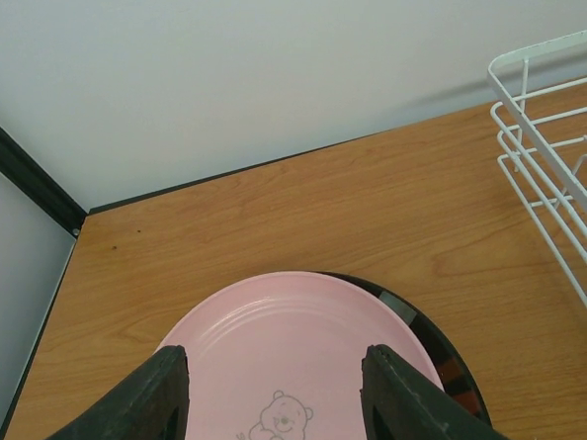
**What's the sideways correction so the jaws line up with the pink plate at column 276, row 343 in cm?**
right by 0.3 cm

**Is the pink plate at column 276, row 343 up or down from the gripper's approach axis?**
down

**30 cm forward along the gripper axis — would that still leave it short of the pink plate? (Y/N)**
N

